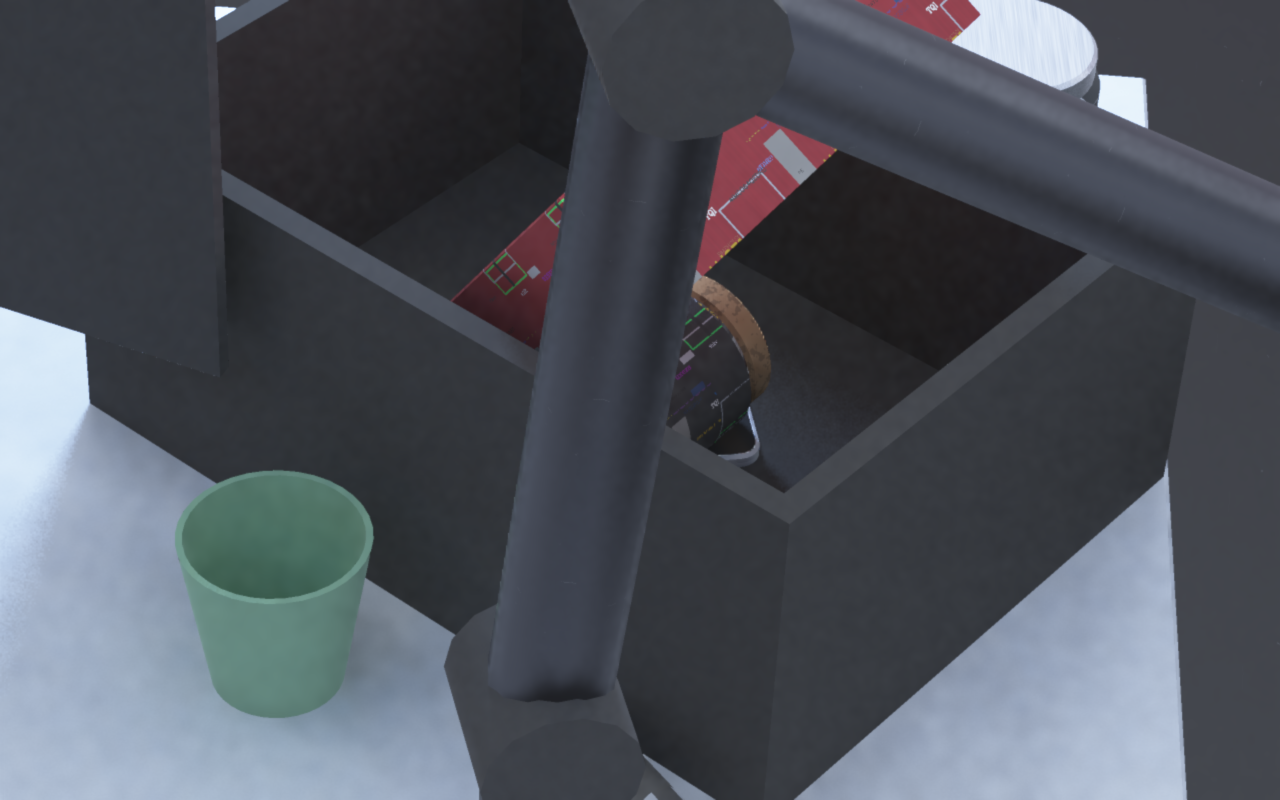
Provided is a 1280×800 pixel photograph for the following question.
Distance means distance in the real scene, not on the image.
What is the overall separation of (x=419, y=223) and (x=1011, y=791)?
0.458 metres

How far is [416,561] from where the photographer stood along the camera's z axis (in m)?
1.589

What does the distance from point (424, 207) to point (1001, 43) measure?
0.305m

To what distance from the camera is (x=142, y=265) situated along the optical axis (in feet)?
5.088

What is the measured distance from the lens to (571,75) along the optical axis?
181.7 cm

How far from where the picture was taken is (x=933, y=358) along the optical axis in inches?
68.62

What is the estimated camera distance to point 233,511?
5.104 ft

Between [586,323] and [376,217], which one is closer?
[586,323]

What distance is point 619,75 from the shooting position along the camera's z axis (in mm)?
1081

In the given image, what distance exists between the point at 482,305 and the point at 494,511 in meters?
0.086

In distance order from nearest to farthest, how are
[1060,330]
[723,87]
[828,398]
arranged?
[723,87], [1060,330], [828,398]

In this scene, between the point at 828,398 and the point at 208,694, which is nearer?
the point at 208,694

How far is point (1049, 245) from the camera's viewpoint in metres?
1.655

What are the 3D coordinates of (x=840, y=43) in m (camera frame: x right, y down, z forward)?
(0.061, -0.108, 1.109)

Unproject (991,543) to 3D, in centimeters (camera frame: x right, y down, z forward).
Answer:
(15.1, 6.2, 157.2)

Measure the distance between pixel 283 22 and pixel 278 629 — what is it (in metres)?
0.312

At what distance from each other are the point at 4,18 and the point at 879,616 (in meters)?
0.435

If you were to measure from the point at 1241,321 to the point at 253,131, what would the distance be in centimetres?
131.0

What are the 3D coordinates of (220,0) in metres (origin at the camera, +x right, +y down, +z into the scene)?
(-0.355, -0.338, 3.102)

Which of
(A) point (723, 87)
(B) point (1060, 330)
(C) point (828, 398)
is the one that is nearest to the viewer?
(A) point (723, 87)

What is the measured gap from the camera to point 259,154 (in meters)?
1.699

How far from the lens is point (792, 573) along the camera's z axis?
4.688ft
